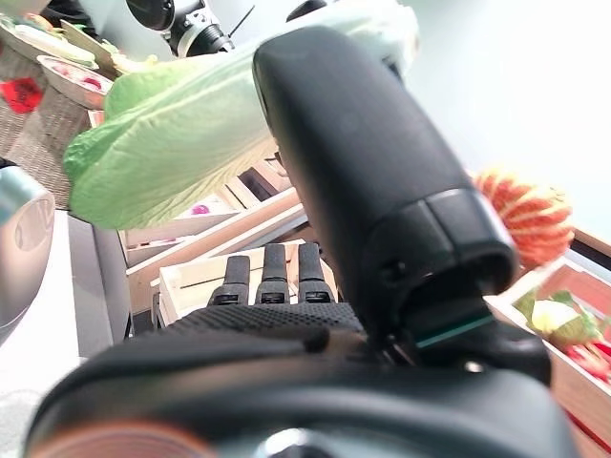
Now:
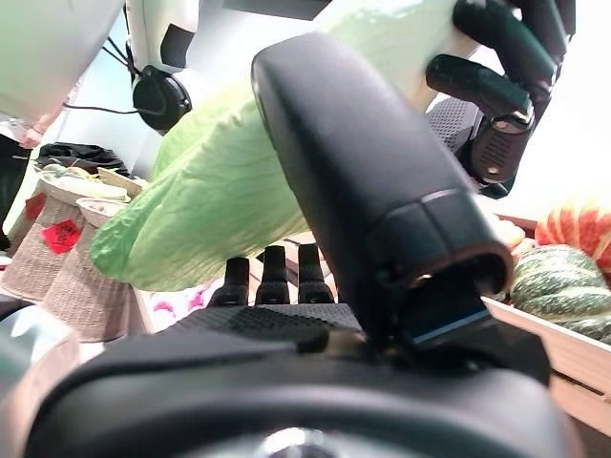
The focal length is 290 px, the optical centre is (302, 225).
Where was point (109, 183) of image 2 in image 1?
[74, 43]
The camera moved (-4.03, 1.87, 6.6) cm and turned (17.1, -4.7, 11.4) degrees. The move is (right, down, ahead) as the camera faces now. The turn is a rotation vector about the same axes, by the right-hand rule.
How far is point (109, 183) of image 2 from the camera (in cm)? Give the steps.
In image 1: (74, 43)
Lens distortion: small
Corrected for the turn = (74, 43) rotated by (-17.1, 4.7, -11.4) degrees = (112, 190)
Shift in y = 190 - 183 = 7 px, too small to triangulate
Estimated depth: about 157.1 cm
